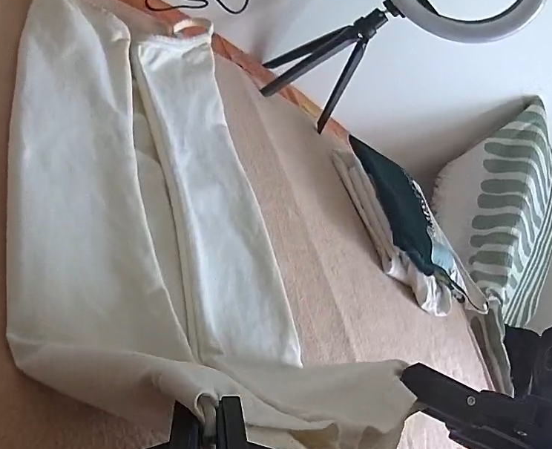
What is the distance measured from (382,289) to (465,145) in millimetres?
680

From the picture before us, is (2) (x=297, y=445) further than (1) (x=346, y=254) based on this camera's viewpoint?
No

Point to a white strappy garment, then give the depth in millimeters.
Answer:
[98, 183], 243 millimeters

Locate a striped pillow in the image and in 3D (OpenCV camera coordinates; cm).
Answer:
(506,214), at (51.9, -3.9, 93.2)

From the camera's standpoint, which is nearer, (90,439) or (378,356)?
(90,439)

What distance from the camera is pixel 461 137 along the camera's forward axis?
1.000 metres

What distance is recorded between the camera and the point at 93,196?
234mm

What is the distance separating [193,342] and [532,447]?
7.51 inches

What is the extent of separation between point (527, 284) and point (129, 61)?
1226mm

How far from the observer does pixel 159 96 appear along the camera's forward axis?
352 millimetres

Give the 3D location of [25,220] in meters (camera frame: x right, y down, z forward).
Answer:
(-0.116, -0.005, 0.190)

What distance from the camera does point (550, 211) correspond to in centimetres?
116.0

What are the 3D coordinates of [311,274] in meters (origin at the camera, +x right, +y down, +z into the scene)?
(0.030, 0.041, 0.383)

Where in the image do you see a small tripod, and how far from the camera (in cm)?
(372, 25), 57.5 cm

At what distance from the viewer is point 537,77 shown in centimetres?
88.0

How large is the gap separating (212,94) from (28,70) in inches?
7.31

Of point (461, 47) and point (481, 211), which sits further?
point (481, 211)

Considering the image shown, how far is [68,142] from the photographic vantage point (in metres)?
0.242

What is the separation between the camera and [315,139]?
2.085ft

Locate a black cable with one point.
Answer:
(219, 3)

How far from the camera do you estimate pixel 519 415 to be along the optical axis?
0.629 feet
